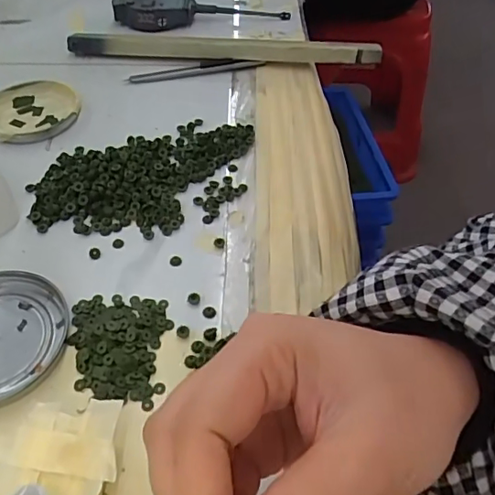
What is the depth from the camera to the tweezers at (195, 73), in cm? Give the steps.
Edges: (126, 81), (264, 62)
Physical span parallel to the image plane ≈ 13.1 cm
Span in the image = √((264 - 126)² + (81 - 62)²) = 139 px
Focal length ≈ 520 px
Depth = focal length · physical span / span in the image = 520 · 13.1 / 139 = 49.0 cm
